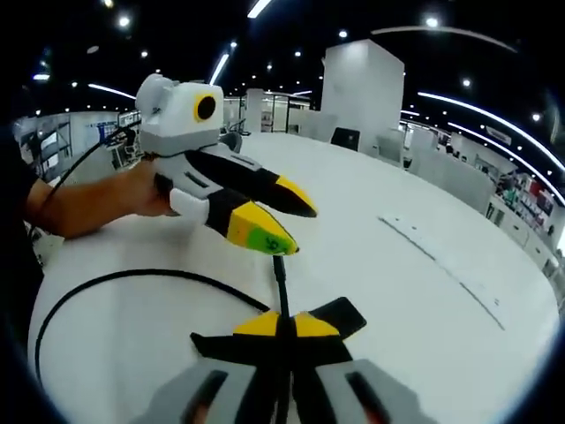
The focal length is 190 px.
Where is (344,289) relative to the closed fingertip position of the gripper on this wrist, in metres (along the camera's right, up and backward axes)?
(0.044, -0.005, -0.029)

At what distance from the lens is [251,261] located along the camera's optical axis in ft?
0.596

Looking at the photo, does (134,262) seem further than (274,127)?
No

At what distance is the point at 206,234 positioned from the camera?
212 mm

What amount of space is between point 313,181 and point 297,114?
596.3 centimetres

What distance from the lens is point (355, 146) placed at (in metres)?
2.296

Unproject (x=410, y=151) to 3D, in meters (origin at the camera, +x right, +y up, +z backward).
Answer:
(1.533, 0.876, -1.744)

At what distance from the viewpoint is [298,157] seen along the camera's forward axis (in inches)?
24.63

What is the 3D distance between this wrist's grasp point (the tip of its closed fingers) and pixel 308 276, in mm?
44

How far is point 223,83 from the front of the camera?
4.392 m

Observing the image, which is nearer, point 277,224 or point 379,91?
point 277,224

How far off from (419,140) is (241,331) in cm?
244.7

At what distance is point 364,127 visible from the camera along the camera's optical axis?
2204 mm

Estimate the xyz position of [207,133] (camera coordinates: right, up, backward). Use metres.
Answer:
(-0.071, 0.083, -0.146)

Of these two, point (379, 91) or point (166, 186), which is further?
point (379, 91)

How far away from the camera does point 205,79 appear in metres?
3.904

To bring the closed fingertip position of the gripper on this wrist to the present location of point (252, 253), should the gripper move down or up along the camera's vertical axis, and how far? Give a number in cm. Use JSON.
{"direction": "up", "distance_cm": 2.3}

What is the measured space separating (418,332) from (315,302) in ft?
0.333

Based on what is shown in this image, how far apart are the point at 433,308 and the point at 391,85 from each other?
10.823 ft

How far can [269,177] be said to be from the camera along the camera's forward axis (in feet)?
0.550

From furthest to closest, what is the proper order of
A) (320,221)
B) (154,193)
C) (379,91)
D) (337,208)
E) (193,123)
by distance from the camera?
(379,91)
(337,208)
(320,221)
(154,193)
(193,123)

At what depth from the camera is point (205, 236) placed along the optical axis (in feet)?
0.684

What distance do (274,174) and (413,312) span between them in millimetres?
190

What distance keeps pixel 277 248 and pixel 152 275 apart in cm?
13.4

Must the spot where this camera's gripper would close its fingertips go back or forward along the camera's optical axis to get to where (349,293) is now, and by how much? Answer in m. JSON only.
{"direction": "forward", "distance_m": 0.025}

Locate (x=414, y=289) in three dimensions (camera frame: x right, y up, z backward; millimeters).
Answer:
(138, -70, -153)

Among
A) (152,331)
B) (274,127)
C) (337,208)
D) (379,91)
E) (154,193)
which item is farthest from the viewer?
(274,127)
